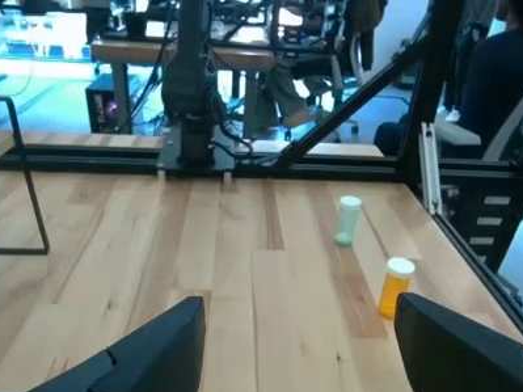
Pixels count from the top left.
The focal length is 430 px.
(1) Determine how far the end effector tips are from the white cap located at [401, 266]. Reply in plain English.
Solution: The white cap located at [401, 266] is 33.6 cm away.
